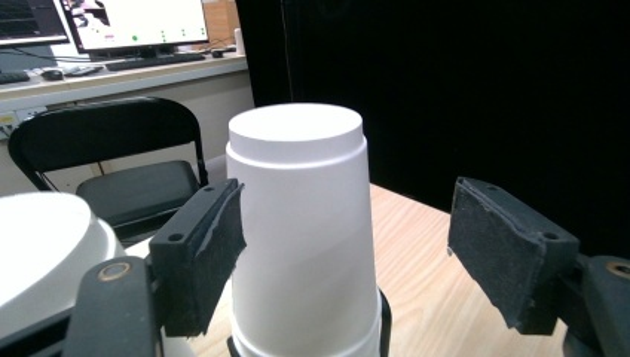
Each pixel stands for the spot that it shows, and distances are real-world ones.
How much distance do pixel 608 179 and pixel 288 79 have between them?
3.641 ft

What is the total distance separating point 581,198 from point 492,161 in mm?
238

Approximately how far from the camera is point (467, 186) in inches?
3.80

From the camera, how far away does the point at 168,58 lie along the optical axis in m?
1.57

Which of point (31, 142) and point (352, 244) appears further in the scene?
point (31, 142)

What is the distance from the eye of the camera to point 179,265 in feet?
0.22

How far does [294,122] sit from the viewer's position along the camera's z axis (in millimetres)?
143

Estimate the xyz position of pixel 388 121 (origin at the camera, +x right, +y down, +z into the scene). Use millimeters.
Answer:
(268, -211, 1183)

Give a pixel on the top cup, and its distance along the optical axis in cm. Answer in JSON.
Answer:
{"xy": [297, 223], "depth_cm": 13.5}

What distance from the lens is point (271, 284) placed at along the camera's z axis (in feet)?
0.49

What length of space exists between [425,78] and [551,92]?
349mm

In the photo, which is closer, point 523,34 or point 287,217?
point 287,217

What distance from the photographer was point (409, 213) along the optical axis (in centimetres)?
51.8

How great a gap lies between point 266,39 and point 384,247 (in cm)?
114.6

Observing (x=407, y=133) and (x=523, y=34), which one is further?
(x=407, y=133)

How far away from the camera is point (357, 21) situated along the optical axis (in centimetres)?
114.8

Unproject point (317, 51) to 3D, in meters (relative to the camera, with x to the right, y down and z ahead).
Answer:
(0.007, -0.518, 1.309)

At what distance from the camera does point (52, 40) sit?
1.41 metres
